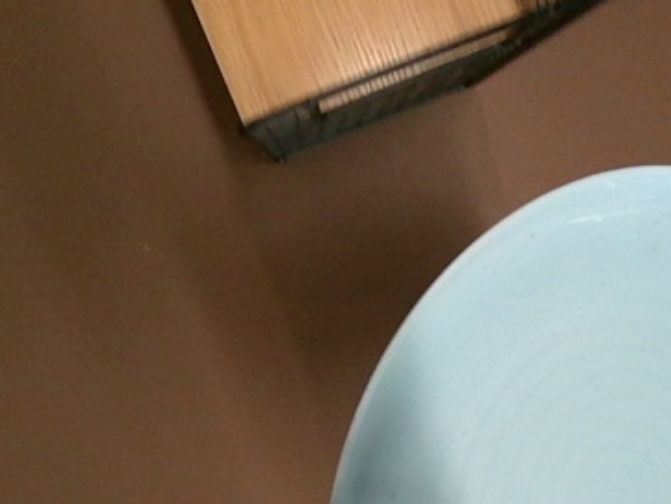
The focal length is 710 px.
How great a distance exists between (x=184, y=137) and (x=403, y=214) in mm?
164

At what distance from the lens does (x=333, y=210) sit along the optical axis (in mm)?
520

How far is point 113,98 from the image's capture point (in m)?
0.510

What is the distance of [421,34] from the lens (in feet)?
1.154

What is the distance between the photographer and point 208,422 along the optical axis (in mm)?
530

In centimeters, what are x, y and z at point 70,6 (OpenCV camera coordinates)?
(-17.8, -16.5, 50.4)

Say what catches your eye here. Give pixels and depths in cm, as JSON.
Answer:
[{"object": "plate", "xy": [655, 453], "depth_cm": 18.9}]

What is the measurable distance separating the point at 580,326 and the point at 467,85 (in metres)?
0.350

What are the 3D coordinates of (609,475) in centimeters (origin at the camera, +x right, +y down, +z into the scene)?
(7.5, 6.1, 18.6)

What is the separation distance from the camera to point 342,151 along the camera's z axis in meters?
0.516

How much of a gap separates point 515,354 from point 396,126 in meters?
0.358

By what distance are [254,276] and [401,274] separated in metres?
0.107

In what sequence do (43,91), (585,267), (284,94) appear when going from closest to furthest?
1. (585,267)
2. (284,94)
3. (43,91)

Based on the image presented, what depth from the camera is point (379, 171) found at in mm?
518

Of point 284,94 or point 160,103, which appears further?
point 160,103

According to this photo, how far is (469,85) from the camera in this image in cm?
50.1

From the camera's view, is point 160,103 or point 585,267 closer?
point 585,267

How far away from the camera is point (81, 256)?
517 millimetres
